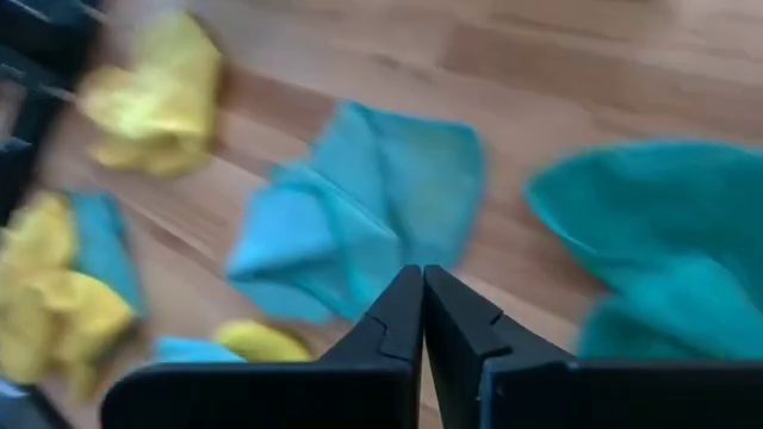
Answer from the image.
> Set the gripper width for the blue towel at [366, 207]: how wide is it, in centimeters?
17.4cm
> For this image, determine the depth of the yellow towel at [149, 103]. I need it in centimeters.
It's 37.8cm away.
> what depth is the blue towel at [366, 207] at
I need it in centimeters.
It's about 27.3cm away.
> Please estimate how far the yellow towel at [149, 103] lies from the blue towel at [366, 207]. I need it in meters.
Looks like 0.266m.
